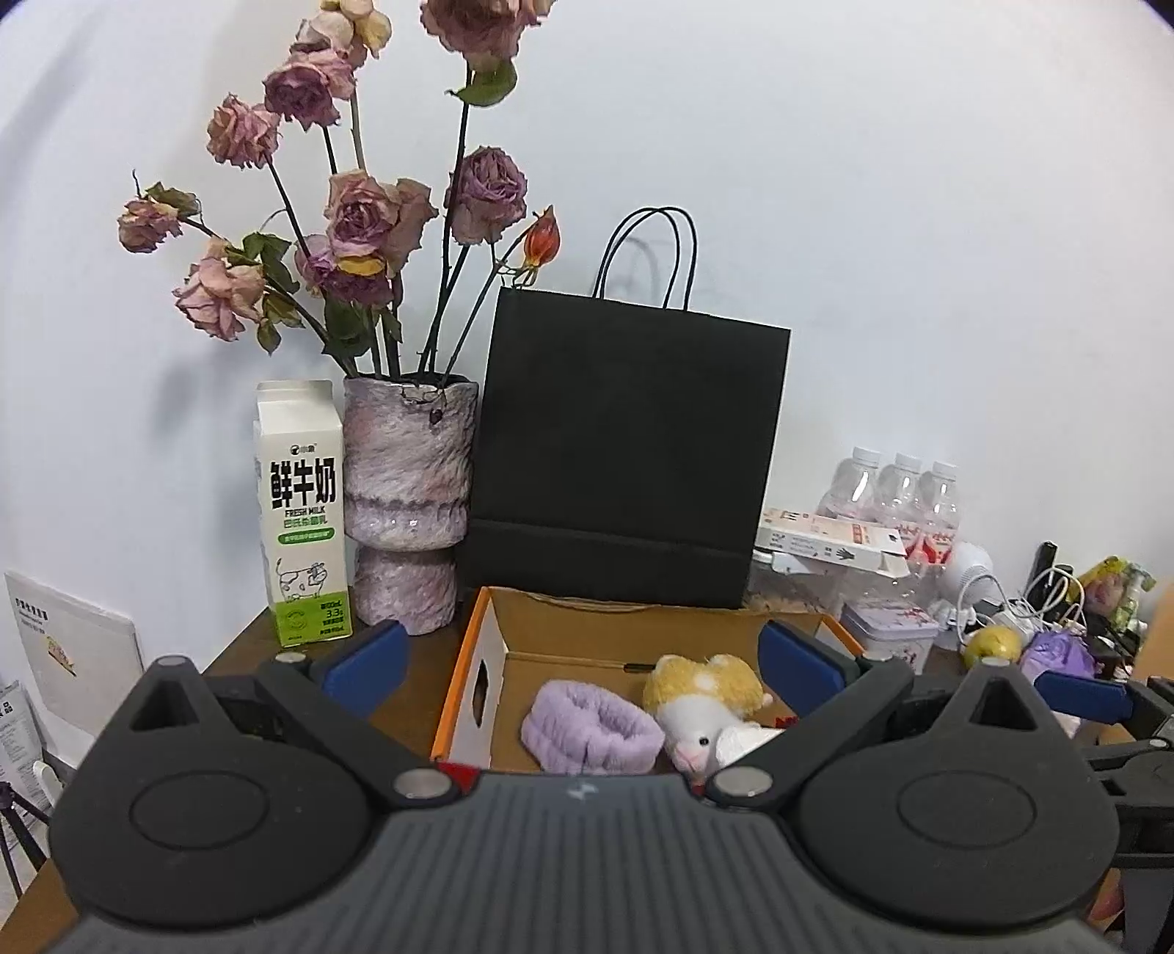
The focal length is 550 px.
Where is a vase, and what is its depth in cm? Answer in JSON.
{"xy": [405, 435], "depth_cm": 43.1}
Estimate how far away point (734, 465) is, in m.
0.454
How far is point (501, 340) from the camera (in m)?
0.437
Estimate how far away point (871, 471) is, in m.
0.556
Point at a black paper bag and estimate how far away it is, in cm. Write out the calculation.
Position in the image: (625, 432)
Edges: (600, 599), (645, 307)
Apparent span = √((645 − 600)² + (599 − 307)²) = 295 px
Physical span ≈ 25.6 cm
Distance from the camera = focal length × physical span / apparent span = 550 × 25.6 / 295 = 47.7 cm
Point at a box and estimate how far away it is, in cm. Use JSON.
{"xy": [523, 641], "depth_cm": 47.8}
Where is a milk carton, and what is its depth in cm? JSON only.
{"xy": [295, 428], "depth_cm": 39.8}
